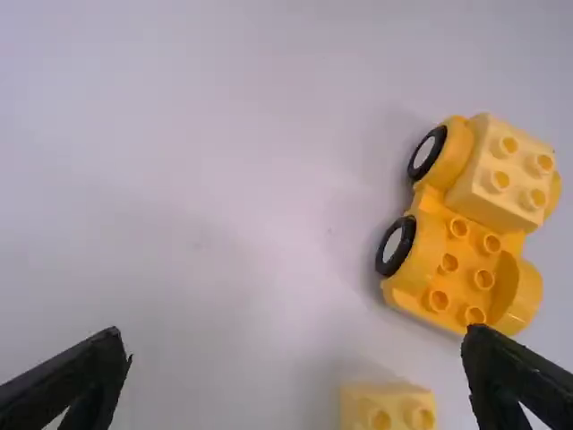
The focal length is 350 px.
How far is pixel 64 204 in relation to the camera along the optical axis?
14.3 cm

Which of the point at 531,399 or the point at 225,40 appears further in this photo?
the point at 225,40

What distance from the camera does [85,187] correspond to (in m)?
0.15

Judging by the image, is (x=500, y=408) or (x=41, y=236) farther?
(x=41, y=236)

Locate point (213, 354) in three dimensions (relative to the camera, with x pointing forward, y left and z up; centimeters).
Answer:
(13.9, 3.2, -5.4)

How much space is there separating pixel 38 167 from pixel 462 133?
0.588 ft

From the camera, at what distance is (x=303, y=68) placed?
18.0 cm

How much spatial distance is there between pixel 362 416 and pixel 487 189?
0.10 metres

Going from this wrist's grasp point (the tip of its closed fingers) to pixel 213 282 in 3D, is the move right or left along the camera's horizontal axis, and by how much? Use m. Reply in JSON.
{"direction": "left", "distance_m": 0.034}

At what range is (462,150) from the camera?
145 millimetres

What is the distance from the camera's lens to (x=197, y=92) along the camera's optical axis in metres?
0.17

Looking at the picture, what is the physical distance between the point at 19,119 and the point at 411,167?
0.582 feet

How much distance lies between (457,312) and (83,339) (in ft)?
0.48

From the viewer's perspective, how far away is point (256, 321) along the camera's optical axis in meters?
0.15

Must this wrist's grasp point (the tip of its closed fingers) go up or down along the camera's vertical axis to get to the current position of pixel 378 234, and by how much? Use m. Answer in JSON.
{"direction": "up", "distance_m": 0.027}

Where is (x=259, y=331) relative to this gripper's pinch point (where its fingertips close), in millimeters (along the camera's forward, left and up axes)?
(50, 15, -12)

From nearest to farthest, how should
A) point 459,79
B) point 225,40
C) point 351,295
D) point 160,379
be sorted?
1. point 160,379
2. point 351,295
3. point 225,40
4. point 459,79

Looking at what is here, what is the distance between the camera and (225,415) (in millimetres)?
135

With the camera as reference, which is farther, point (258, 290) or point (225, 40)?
point (225, 40)

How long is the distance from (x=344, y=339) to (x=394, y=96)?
4.99 inches

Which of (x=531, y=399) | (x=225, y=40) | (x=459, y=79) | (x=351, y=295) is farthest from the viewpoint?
(x=459, y=79)

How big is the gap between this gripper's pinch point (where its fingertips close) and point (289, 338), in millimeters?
54

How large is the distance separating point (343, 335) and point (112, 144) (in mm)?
131

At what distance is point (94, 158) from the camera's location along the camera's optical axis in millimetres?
150

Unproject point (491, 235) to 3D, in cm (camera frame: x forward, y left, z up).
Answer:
(14.6, -8.3, -0.7)

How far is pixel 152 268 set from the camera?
143mm

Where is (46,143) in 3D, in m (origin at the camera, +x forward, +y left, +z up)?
(0.148, 0.106, 0.032)
